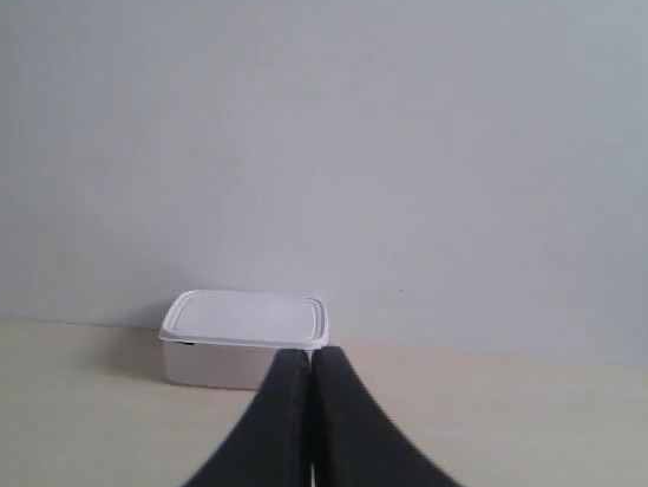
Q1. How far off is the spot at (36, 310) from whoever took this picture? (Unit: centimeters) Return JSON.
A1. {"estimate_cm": 77.0}

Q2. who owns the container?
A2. can't tell from the photo

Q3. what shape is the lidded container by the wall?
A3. rectangular with rounded corners

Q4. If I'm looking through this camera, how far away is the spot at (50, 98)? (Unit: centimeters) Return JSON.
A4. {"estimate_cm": 67.0}

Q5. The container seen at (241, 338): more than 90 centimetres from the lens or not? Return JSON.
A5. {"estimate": false}

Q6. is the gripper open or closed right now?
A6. It looks closed, with the two dark fingers together.

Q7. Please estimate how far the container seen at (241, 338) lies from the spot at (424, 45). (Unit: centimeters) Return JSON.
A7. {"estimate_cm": 37.7}

